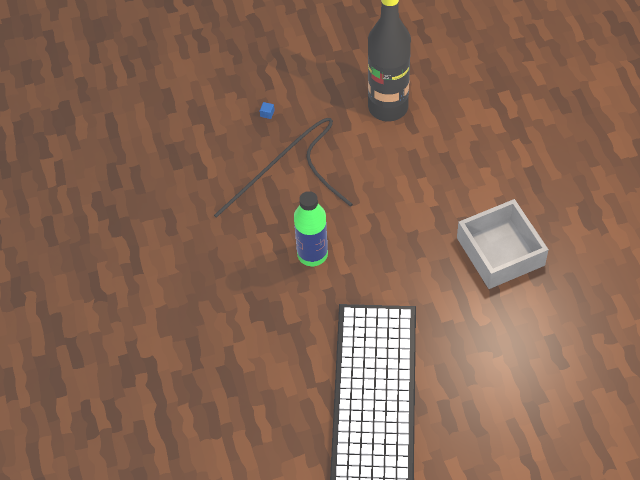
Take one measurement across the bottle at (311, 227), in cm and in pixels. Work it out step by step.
Actual size ≈ 5.2 cm
Endpoints: (295, 229), (326, 227)
Size in pixels = √((326 − 295)² + (229 − 227)²) = 31 px
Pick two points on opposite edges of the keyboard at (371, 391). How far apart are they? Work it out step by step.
Actual size ≈ 12.8 cm
Endpoints: (335, 391), (414, 393)
Size in pixels = √((414 − 335)² + (393 − 391)²) = 79 px
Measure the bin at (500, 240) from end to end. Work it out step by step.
Actual size ≈ 12.8 cm
Endpoints: (488, 210), (516, 277)
Size in pixels = √((516 − 488)² + (277 − 210)²) = 73 px
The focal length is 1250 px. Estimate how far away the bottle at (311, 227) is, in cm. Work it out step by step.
Distance = focal length × actual size ÷ size in pixels = 1250 × 5.2 ÷ 31 = 209.7 cm
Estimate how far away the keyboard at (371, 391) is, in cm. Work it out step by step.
Distance = focal length × actual size ÷ size in pixels = 1250 × 12.8 ÷ 79 = 202.5 cm
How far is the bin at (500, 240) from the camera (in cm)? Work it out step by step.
Distance = focal length × actual size ÷ size in pixels = 1250 × 12.8 ÷ 73 = 219.2 cm
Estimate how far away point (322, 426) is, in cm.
200.3
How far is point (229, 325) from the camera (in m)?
2.111
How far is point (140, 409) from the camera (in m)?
2.031
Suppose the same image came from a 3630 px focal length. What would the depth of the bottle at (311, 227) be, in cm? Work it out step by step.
Distance = focal length × actual size ÷ size in pixels = 3630 × 5.2 ÷ 31 = 608.9 cm
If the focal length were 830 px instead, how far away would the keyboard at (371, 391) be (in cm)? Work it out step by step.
Distance = focal length × actual size ÷ size in pixels = 830 × 12.8 ÷ 79 = 134.5 cm
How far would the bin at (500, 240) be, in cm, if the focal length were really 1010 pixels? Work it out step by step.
Distance = focal length × actual size ÷ size in pixels = 1010 × 12.8 ÷ 73 = 177.1 cm
